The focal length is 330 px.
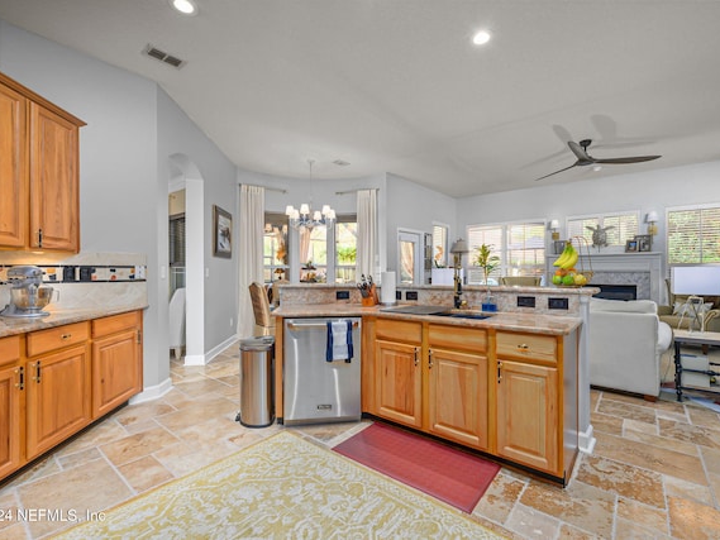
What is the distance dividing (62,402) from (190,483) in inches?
43.4

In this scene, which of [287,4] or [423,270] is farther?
[423,270]

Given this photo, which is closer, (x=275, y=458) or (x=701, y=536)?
(x=701, y=536)

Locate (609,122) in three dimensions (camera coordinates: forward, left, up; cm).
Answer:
(394, -303, 179)

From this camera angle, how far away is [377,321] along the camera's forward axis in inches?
104

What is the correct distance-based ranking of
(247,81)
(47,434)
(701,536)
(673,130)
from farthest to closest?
(673,130) → (247,81) → (47,434) → (701,536)

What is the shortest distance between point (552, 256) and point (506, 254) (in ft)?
3.26

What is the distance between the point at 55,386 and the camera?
2233mm

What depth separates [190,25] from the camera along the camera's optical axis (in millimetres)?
2461

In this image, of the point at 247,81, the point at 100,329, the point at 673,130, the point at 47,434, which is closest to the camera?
the point at 47,434

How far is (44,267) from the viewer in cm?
273

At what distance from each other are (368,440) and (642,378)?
265 cm

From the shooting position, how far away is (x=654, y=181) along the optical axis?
6.02 m

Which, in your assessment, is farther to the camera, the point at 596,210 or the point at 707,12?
the point at 596,210

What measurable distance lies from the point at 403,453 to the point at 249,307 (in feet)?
13.8

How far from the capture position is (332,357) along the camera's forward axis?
2.57m

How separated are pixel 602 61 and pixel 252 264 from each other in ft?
17.3

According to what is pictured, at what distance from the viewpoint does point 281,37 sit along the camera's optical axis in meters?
2.57

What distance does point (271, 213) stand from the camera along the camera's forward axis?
20.6 feet

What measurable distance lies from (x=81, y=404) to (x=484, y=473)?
9.15ft

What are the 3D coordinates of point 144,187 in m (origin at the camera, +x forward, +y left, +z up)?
(3.20, 2.01, 0.77)

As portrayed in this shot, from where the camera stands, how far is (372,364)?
2673 mm

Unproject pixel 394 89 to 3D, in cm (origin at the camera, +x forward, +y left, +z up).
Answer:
(329, -35, 179)
